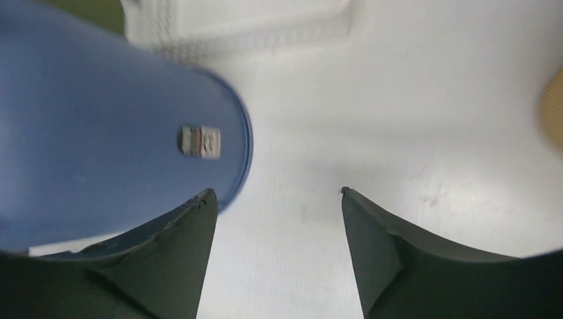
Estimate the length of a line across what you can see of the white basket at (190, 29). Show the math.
Physical size ≈ 29.1 cm
Edge pixels: (126, 30), (349, 30)
Apparent size = 349 − 126 = 223 px
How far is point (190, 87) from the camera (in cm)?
31.5
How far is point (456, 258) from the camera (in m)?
0.06
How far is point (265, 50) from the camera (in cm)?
39.9
